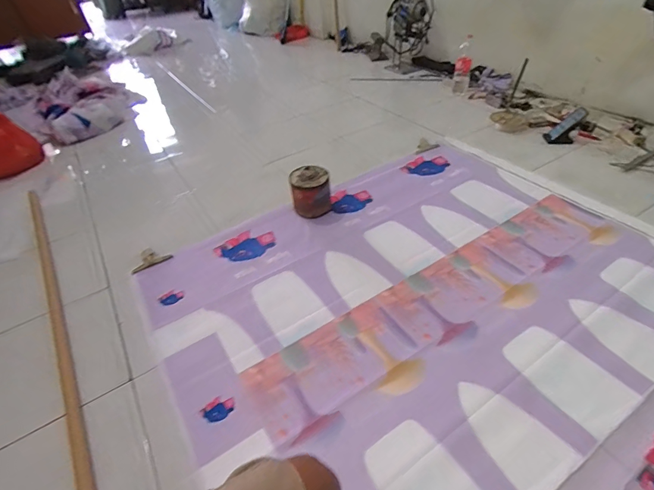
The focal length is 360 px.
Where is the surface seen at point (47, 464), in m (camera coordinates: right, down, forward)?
(-0.621, 0.490, 0.812)

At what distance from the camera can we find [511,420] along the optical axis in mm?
804

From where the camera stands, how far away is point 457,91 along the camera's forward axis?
213.5cm

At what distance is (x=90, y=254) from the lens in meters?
1.47

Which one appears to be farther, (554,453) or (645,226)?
(645,226)

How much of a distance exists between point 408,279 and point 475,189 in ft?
1.92

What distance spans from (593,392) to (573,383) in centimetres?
3.9

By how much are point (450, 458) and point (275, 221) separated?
3.104ft

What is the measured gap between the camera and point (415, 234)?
1.28 meters

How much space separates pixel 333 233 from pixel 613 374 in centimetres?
86.9

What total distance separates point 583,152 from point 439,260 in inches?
37.99

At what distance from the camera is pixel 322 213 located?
4.588 feet

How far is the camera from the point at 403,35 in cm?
248.0

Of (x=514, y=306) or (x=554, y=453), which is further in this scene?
(x=514, y=306)

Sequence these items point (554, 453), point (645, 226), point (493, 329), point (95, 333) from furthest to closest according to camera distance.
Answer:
point (645, 226) → point (95, 333) → point (493, 329) → point (554, 453)

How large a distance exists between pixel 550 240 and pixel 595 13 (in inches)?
51.27

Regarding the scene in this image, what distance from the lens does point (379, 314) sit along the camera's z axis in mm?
1035

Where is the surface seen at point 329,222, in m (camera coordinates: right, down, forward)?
(0.009, -0.086, 1.370)

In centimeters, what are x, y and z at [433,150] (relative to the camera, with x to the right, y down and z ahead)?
(49.5, -43.8, 169.4)

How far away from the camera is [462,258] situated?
3.827ft

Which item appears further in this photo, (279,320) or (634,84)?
(634,84)

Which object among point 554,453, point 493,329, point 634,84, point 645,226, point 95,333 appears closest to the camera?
point 554,453

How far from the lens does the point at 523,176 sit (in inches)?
57.96
